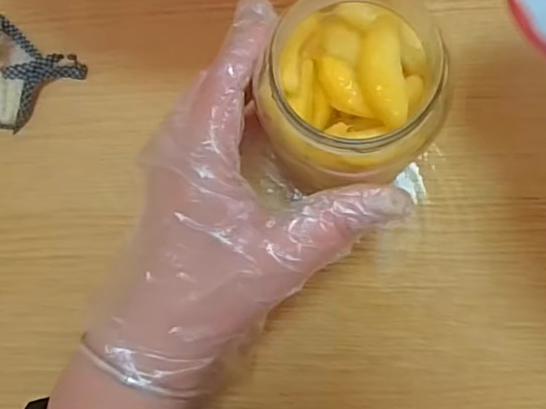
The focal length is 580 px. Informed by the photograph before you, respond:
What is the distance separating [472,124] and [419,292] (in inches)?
3.92

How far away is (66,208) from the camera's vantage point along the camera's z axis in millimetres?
349

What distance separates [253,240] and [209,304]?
0.033 meters

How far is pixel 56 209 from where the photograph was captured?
0.348 metres

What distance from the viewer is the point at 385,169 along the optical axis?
25.0cm

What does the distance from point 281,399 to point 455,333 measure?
100mm

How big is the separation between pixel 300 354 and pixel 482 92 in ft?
0.589

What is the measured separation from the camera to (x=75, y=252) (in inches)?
13.78

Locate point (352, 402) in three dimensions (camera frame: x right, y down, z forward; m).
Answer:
(0.042, 0.105, 0.325)

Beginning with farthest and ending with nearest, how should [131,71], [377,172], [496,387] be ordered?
1. [131,71]
2. [496,387]
3. [377,172]

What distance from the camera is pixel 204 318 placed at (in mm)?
248

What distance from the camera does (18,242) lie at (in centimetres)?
34.4

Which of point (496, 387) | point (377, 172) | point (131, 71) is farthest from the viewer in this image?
point (131, 71)

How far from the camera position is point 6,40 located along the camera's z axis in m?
0.342

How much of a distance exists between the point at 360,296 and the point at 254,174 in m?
0.091

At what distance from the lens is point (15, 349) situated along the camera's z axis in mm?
349

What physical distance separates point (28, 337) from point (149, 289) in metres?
0.141

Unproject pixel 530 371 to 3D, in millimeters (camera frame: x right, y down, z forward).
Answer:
(134, 86, 317)

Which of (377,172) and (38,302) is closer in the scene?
(377,172)

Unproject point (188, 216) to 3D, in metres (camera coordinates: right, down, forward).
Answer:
(-0.034, 0.004, 0.238)

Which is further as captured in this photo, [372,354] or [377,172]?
[372,354]

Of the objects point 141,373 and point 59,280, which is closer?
point 141,373

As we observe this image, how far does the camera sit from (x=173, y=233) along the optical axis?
242 mm
